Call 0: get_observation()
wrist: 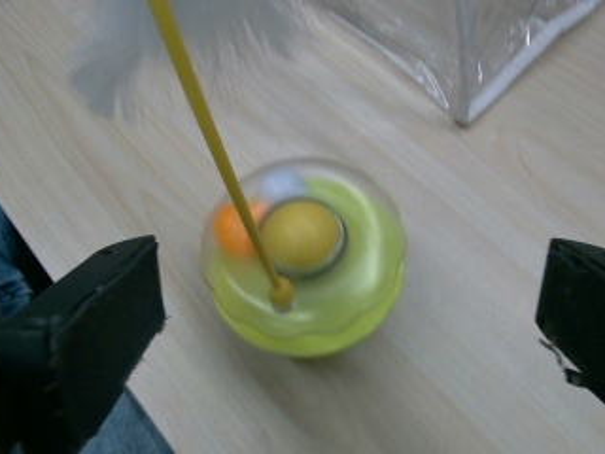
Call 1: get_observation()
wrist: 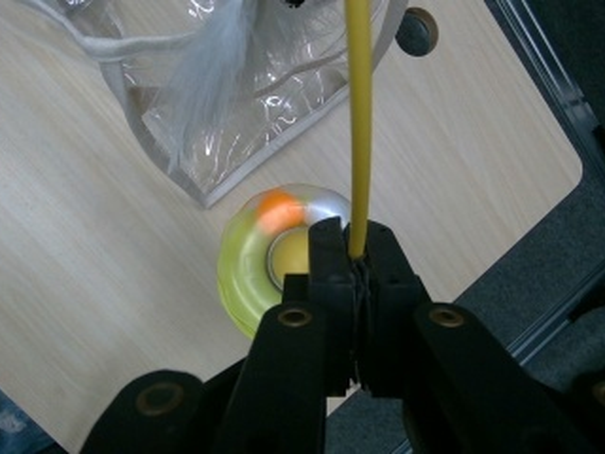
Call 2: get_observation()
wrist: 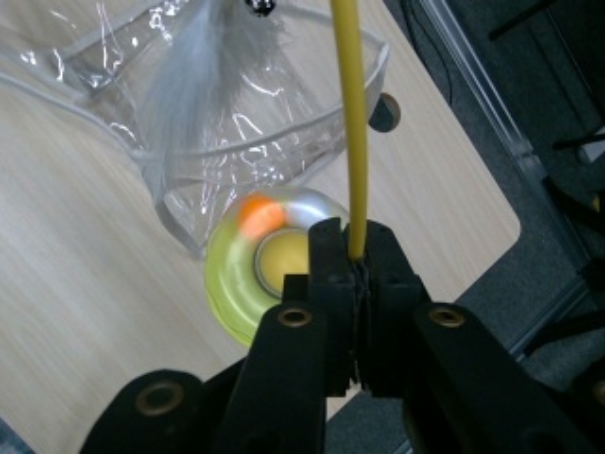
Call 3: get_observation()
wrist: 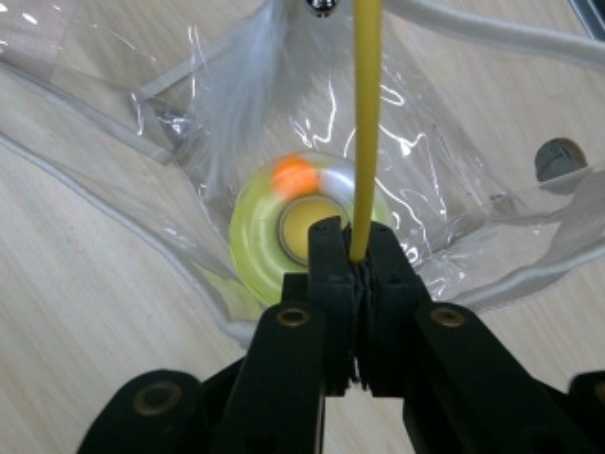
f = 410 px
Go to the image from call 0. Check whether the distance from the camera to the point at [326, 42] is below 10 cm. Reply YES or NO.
NO

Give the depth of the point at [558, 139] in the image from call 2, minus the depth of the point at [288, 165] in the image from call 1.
94.6 cm

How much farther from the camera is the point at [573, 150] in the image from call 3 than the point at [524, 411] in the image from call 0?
15.7 cm

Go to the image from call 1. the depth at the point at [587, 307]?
120.7 cm

